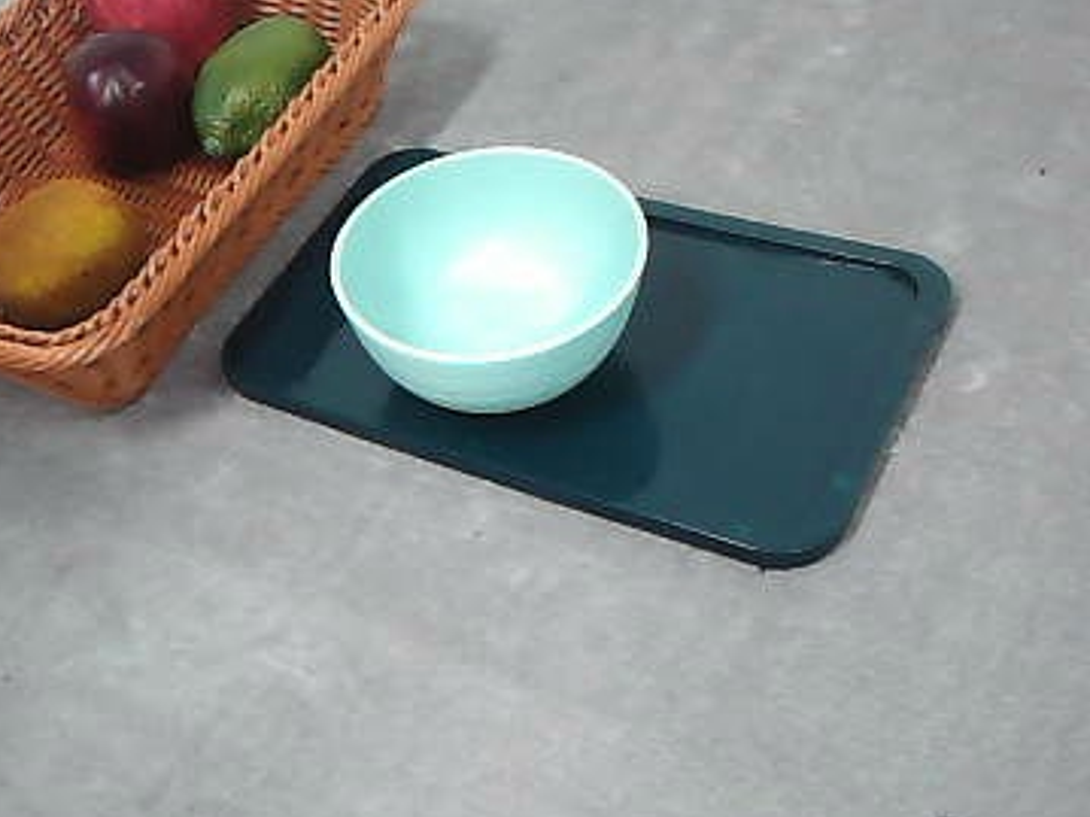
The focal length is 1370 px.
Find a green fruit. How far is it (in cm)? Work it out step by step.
Location: (259, 86)
Edge pixels: (198, 140), (304, 18)
Span in pixels = √((304 - 198)² + (140 - 18)²) = 162 px
Real span ≈ 7.5 cm
Depth = focal length · real span / span in pixels = 1370 · 7.5 / 162 = 63.4 cm
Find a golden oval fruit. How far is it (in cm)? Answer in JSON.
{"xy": [62, 250], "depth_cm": 56.9}
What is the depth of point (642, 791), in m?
0.436
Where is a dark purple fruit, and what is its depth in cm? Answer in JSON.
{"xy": [122, 95], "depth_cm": 62.1}
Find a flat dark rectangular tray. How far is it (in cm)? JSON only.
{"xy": [784, 396], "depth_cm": 52.4}
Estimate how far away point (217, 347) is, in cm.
59.7
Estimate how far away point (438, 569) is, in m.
0.503
